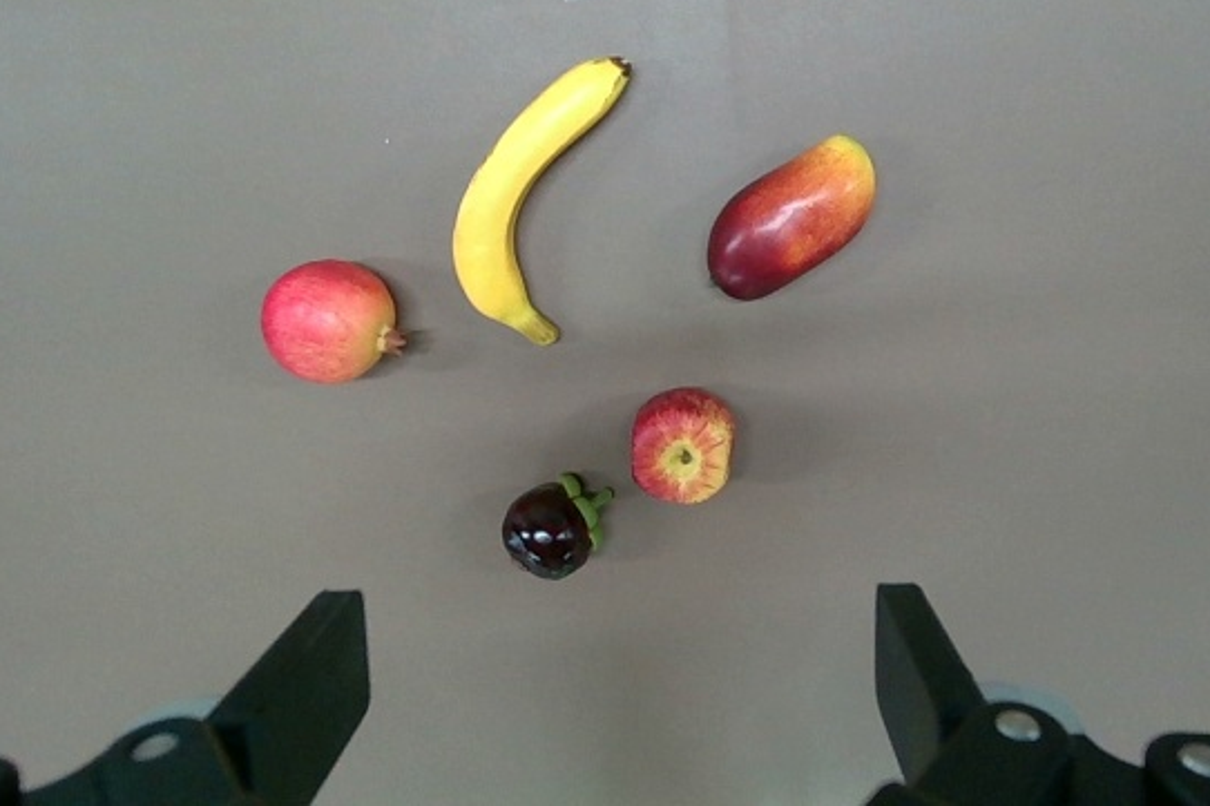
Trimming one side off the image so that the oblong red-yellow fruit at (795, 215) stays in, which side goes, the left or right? left
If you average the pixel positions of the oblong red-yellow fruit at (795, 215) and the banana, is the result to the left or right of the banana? right
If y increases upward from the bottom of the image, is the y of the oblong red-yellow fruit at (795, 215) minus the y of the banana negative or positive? negative
